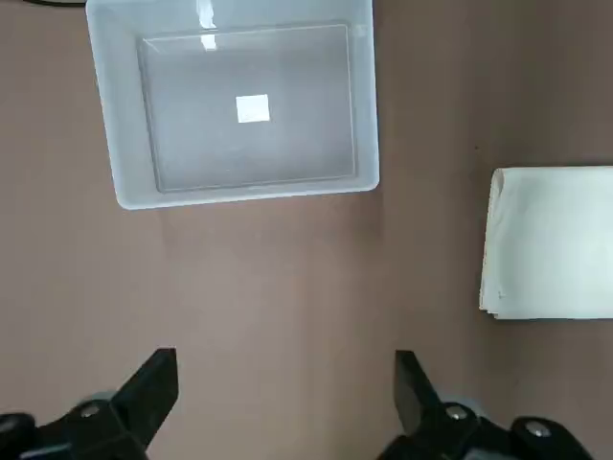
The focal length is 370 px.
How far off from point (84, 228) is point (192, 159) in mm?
194

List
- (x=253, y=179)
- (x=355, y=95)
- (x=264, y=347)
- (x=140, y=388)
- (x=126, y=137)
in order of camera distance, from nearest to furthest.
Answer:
(x=140, y=388)
(x=126, y=137)
(x=355, y=95)
(x=253, y=179)
(x=264, y=347)

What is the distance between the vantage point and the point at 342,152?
547 millimetres

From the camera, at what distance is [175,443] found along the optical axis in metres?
0.611

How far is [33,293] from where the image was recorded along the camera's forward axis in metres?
0.570

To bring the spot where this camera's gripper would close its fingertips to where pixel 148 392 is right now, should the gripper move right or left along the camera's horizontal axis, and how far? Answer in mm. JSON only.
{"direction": "left", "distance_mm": 42}

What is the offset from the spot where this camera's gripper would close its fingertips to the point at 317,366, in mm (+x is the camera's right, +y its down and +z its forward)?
(23, 160, 439)

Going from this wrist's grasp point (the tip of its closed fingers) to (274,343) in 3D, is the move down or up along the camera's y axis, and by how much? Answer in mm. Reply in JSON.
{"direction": "down", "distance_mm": 121}

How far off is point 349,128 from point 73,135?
1.313 ft

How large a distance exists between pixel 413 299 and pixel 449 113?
0.930 feet

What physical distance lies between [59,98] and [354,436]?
690mm

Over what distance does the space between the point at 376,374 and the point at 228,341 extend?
24.4cm

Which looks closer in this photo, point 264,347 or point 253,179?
point 253,179

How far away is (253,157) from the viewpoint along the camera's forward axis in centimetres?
54.7

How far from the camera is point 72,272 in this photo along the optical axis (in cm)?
56.6

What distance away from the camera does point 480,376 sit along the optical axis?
1.978 feet

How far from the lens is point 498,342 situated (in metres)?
0.595

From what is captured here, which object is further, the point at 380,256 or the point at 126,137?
the point at 380,256

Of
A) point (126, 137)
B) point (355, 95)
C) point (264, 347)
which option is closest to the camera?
point (126, 137)

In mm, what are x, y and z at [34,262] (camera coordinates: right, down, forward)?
(-417, 41, 562)

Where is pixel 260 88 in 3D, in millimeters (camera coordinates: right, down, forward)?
(-69, -210, 530)

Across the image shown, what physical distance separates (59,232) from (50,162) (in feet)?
0.340

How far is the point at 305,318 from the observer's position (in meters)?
0.583

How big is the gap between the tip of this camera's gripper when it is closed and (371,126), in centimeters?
36.2

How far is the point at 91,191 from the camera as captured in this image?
54.7 centimetres

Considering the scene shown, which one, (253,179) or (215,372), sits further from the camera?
(215,372)

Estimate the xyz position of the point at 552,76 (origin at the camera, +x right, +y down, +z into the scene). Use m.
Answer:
(0.351, -0.229, 0.529)
